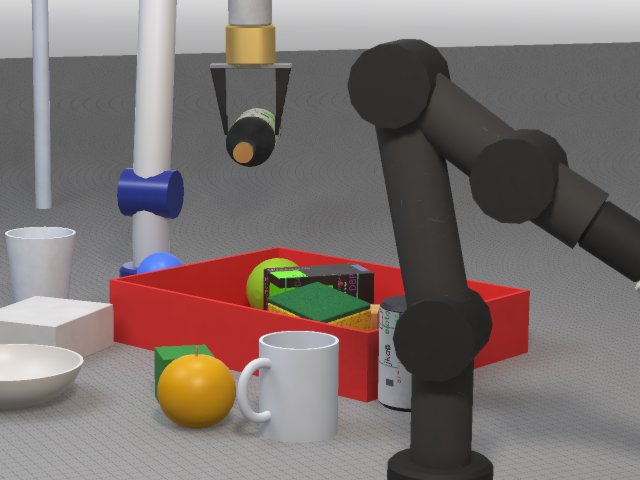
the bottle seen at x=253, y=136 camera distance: 265 centimeters
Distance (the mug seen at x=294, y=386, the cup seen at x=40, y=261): 58 centimeters
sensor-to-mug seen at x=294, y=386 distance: 165 centimeters
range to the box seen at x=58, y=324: 192 centimeters
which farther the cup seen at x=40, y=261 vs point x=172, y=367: the cup seen at x=40, y=261
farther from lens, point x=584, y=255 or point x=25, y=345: point x=584, y=255
